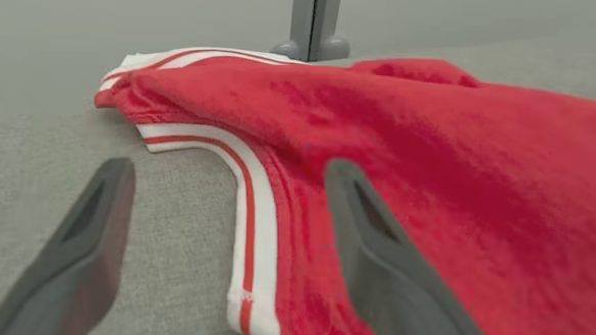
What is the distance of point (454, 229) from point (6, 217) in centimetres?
18.2

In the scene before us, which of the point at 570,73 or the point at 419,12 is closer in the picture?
the point at 570,73

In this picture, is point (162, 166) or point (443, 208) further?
point (162, 166)

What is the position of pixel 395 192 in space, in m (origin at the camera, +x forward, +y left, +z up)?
(0.201, -0.038, -0.010)

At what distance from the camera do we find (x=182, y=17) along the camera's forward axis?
57.3 cm

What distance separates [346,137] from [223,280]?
0.246 ft

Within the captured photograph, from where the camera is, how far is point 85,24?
0.538 m

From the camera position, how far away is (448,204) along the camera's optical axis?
19.0 cm

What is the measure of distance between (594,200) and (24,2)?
544mm

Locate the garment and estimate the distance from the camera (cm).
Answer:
(510, 216), 17.5 cm

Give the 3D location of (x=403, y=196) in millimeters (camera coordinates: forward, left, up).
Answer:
(200, -41, -11)

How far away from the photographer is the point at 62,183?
226mm

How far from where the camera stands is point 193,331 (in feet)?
0.559

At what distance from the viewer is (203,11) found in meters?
0.577

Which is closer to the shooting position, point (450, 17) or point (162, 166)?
point (162, 166)

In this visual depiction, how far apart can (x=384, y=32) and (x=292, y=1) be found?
143 mm

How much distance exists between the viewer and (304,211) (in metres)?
0.199

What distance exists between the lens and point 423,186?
196mm
